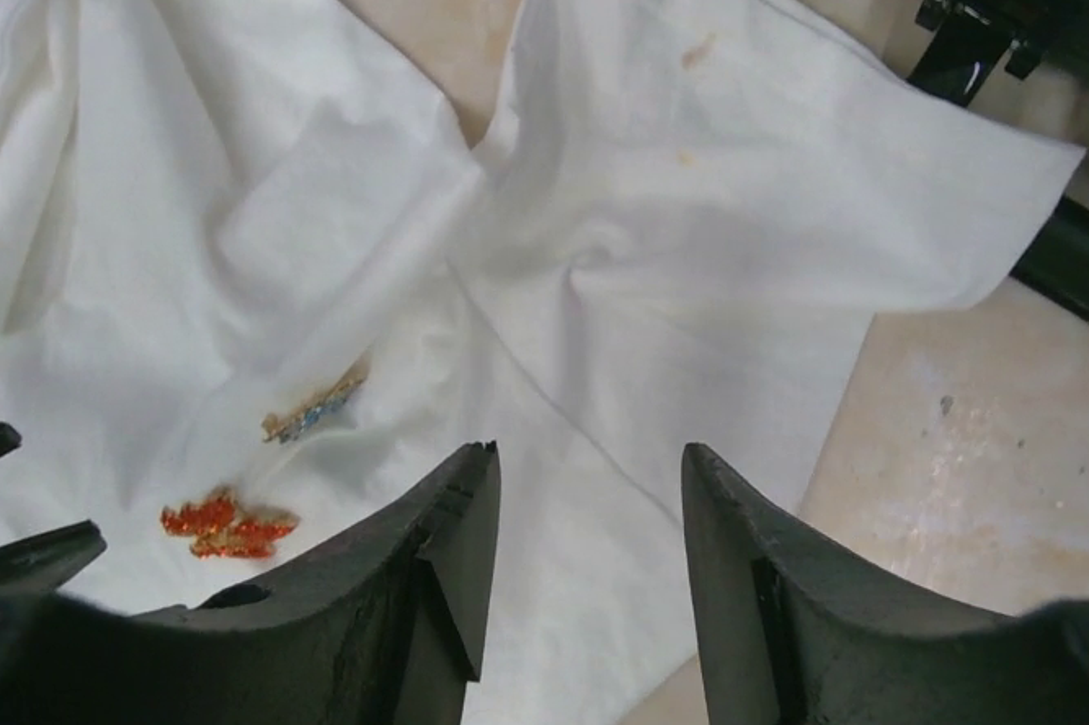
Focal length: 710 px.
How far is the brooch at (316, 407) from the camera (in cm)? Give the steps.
Real size ≈ 4.1 cm
Opposite edges: (267, 435), (365, 380)
Apparent size = √((365 - 267)² + (435 - 380)²) = 112 px
Distance from the camera = focal length · real size / apparent size = 710 · 4.1 / 112 = 26.0 cm
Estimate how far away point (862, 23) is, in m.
0.230
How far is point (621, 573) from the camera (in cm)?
26.3
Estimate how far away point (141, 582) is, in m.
0.321
